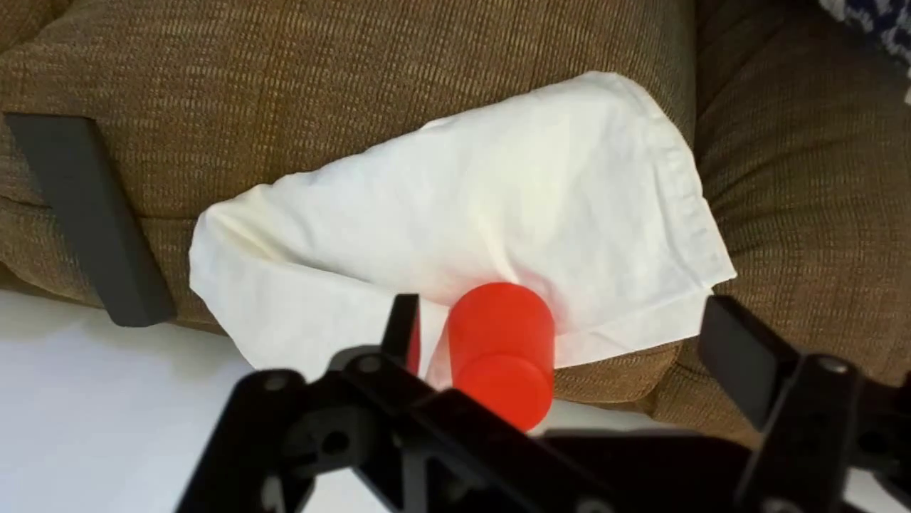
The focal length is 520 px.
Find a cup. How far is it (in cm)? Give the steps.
Location: (502, 328)
Opposite edges: (450, 356), (553, 356)
Apparent span = 553 - 450 = 103 px
True span ≈ 6.4 cm
Depth = focal length · true span / apparent span = 520 · 6.4 / 103 = 32.3 cm
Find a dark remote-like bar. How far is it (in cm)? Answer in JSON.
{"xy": [92, 214], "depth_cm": 34.4}
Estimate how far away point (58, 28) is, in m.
0.350
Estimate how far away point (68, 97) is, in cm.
33.8
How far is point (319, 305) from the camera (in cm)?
33.6
